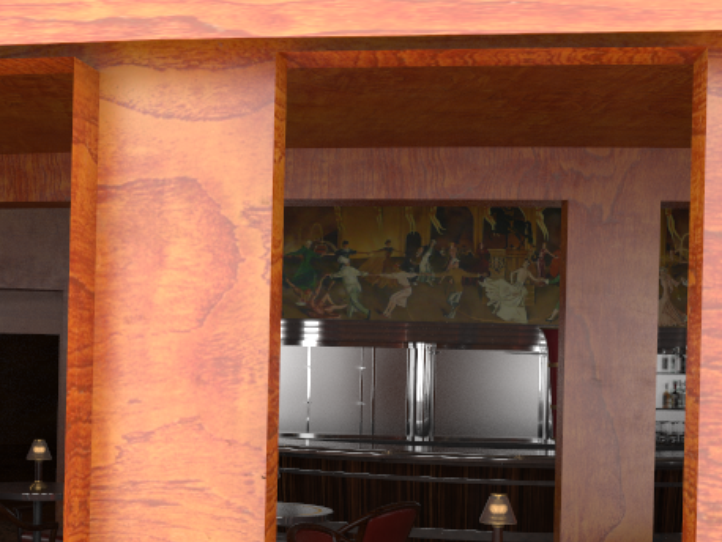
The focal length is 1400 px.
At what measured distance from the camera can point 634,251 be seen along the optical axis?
5387mm

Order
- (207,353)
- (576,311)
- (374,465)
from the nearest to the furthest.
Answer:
(207,353), (576,311), (374,465)

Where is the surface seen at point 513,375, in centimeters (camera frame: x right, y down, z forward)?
(162, 113, 1516)

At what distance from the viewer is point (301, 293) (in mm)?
14751

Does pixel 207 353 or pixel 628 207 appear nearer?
pixel 207 353

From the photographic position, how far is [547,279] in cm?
1505

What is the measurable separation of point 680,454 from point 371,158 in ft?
25.5

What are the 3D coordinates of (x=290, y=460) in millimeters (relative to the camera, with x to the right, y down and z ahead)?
(-625, 1699, 12431)

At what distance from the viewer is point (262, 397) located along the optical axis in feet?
9.75

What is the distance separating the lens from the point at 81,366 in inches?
116

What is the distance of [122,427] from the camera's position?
301 cm

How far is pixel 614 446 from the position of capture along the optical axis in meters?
5.34

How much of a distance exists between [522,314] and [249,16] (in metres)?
12.4

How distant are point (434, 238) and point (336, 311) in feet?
4.23

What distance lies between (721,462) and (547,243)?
1226 cm

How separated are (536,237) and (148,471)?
40.4 ft

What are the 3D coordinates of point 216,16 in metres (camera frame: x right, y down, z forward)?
(-0.29, -0.51, 2.81)

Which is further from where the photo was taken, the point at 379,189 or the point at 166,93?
the point at 379,189

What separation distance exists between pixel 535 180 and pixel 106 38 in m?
2.84

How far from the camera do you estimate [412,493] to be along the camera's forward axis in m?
12.0

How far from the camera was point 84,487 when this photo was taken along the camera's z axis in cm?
297

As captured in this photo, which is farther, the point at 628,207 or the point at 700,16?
the point at 628,207

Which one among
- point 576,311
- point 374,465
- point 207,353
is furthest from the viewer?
point 374,465
